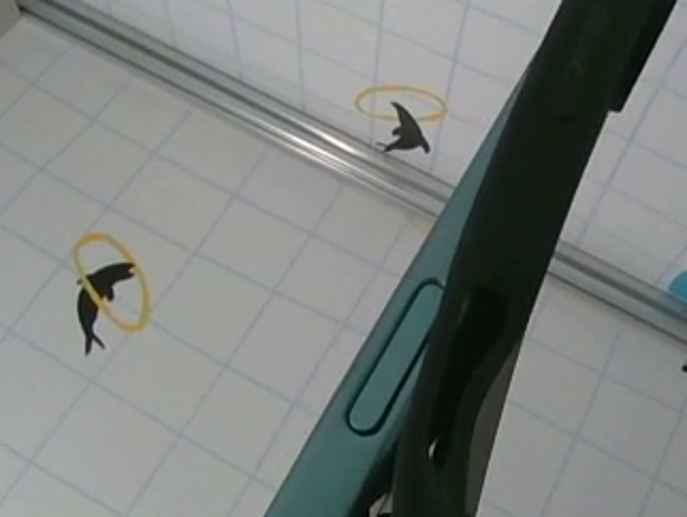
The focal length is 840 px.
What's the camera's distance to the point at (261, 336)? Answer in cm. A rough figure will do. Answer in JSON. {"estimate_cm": 81}
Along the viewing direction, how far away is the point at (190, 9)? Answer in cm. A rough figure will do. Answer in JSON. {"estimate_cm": 84}
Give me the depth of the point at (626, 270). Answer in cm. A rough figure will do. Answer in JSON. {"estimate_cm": 81}
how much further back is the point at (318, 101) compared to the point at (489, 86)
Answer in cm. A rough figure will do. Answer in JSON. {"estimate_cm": 16}
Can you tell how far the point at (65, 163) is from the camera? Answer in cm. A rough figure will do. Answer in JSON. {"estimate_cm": 88}
